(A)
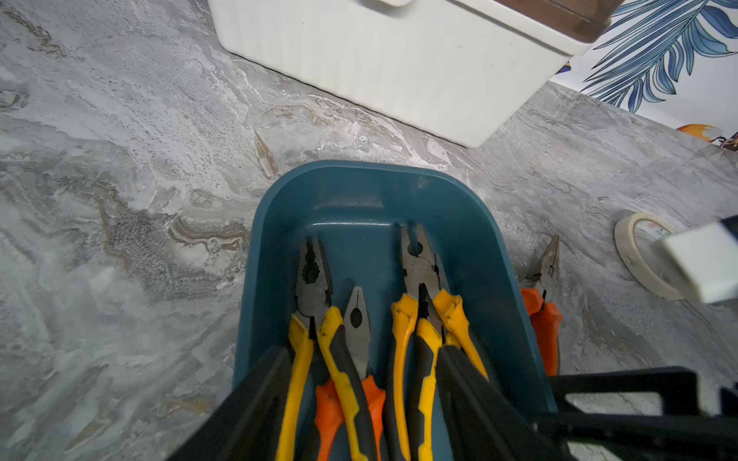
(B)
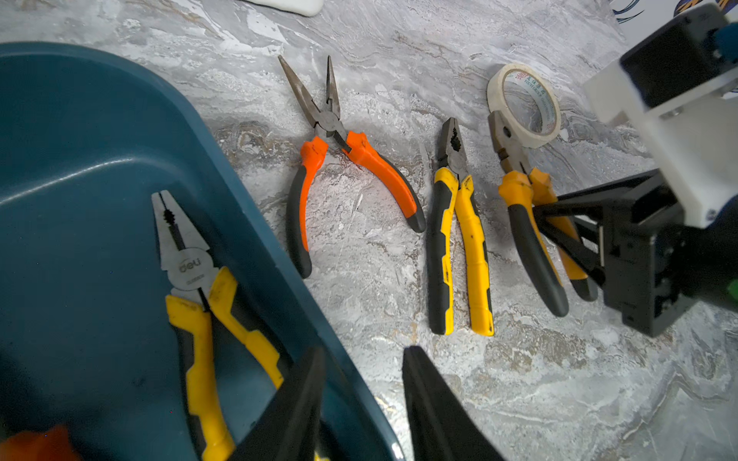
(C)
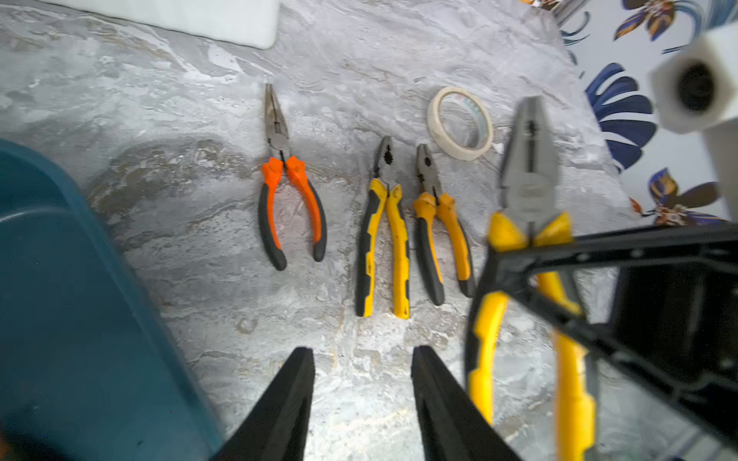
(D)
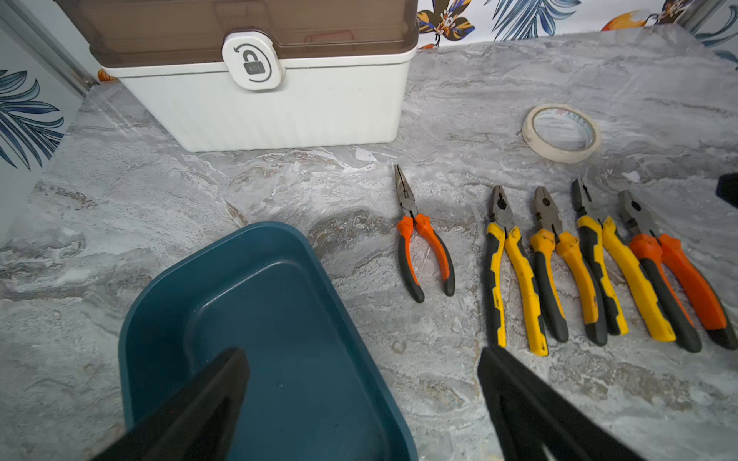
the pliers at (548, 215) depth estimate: 298 millimeters
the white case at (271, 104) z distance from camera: 299 millimeters
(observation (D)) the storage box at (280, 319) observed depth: 266 millimeters
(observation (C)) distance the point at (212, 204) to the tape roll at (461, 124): 314 millimeters
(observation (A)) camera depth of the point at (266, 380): 81 millimeters
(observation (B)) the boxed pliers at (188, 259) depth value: 138 millimeters
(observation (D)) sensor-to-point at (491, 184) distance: 340 millimeters
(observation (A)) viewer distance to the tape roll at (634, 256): 285 millimeters
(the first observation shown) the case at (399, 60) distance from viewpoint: 230 millimeters
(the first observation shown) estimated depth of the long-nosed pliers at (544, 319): 193 millimeters
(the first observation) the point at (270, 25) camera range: 235 millimeters
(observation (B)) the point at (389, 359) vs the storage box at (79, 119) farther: The point at (389, 359)
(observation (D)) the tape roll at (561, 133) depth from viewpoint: 377 millimeters
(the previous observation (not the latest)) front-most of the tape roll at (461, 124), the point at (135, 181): The point at (135, 181)
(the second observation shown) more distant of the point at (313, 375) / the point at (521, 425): The point at (521, 425)
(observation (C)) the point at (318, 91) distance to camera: 283 millimeters
